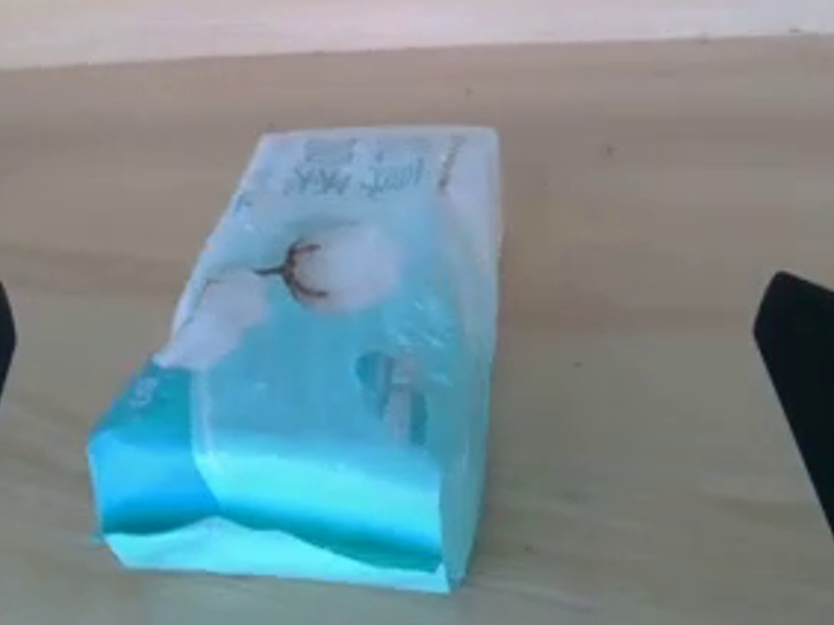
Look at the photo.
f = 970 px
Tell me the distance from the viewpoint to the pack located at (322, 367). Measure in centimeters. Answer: 28.7 cm
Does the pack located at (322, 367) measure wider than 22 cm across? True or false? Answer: false
